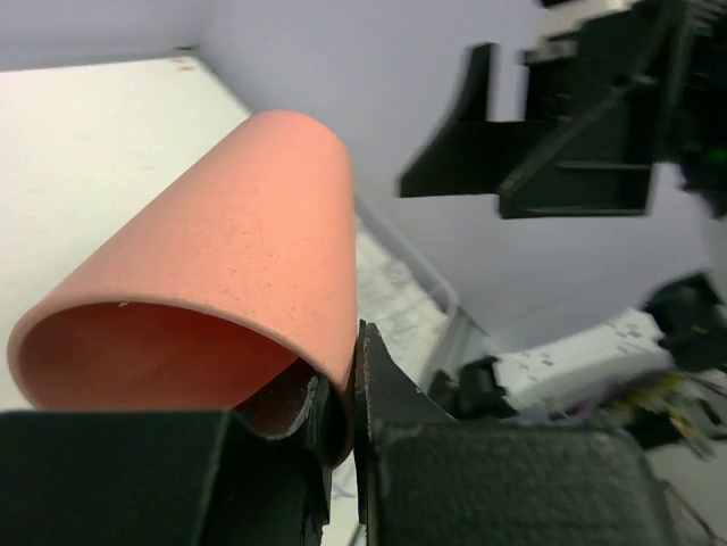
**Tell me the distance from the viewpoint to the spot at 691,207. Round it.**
27 inches

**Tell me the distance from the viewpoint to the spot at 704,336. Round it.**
19 inches

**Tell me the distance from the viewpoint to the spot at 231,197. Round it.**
5 inches

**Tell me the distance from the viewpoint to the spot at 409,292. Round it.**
33 inches

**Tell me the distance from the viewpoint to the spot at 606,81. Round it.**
8 inches

